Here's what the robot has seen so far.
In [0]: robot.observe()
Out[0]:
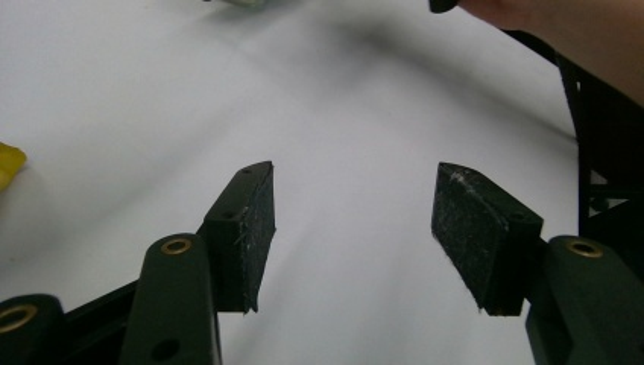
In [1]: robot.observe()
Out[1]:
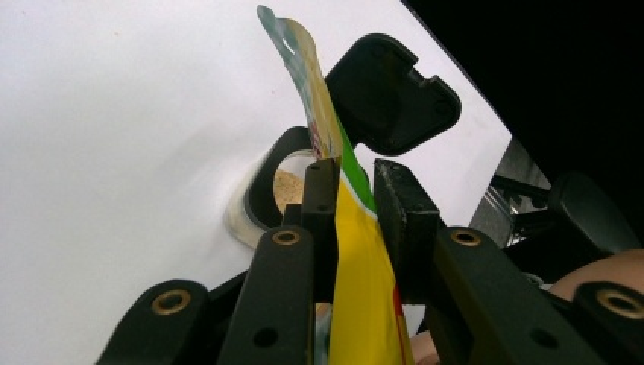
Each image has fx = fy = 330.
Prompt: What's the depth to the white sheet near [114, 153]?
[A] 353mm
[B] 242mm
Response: [B]

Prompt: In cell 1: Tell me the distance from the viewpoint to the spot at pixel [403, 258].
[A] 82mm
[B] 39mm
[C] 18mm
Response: [A]

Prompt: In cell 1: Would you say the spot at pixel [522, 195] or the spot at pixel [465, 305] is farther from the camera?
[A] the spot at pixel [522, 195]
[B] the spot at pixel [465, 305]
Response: [A]

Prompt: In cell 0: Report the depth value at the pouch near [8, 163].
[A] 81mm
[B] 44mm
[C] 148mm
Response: [C]

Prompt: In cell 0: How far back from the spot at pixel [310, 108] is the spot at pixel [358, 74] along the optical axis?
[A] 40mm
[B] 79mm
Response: [A]

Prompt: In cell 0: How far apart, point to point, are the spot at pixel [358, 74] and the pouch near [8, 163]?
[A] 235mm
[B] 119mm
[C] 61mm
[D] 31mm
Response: [A]

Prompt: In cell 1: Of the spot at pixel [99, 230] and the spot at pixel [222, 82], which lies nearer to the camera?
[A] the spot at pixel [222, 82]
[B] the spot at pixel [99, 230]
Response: [B]

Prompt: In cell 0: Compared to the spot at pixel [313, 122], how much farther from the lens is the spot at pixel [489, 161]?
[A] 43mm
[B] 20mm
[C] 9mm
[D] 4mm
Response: [A]

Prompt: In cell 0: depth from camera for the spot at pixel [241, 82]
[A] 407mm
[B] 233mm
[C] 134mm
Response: [B]

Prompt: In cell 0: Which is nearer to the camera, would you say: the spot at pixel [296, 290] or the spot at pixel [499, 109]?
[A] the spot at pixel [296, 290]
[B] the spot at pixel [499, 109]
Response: [A]

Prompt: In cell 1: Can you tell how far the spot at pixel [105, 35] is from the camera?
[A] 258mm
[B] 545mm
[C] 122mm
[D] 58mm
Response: [A]

